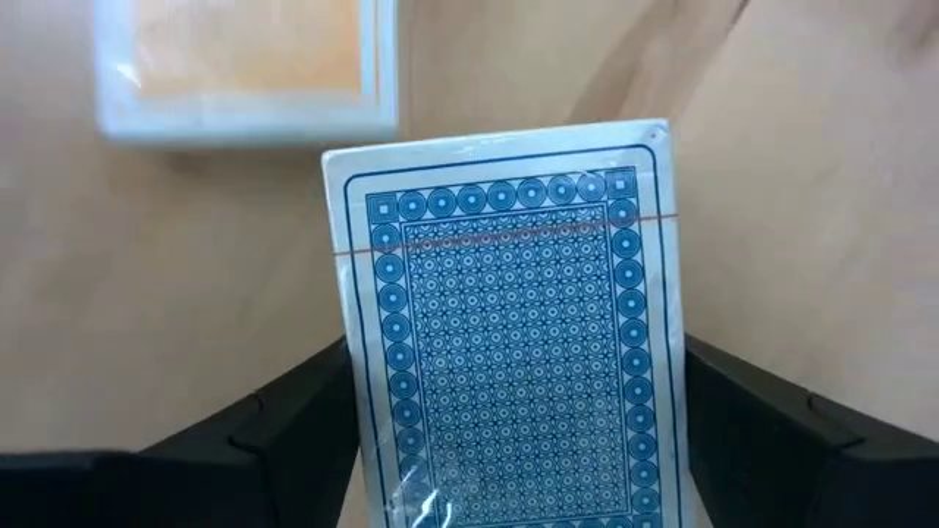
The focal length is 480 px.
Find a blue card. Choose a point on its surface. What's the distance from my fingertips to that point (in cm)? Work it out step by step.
Where the fingertips would meet: at (518, 351), depth ~ 11.0 cm
Blue card: at (512, 345), depth ~ 8.7 cm
Forward = object depth - fingertip depth = 8.7 - 11.0 = -2.3 cm
Right of the fingertips ~ -0.3 cm
Down from the fingertips ~ -0.5 cm
Total distance = sqrt(forward**2 + right**2 + down**2) = sqrt((-2.3)**2 + (-0.3)**2 + (-0.5)**2) = 2.4 cm
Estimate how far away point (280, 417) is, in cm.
6.7
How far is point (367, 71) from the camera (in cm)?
9.9
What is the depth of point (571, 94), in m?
0.117
